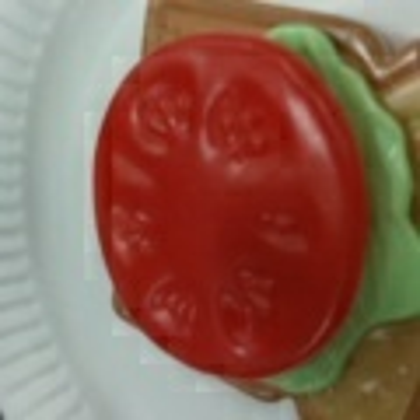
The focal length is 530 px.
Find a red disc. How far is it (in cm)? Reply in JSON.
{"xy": [232, 211], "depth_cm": 10.0}
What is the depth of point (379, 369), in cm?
10.6
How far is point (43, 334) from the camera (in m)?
0.172
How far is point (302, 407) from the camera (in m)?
0.114
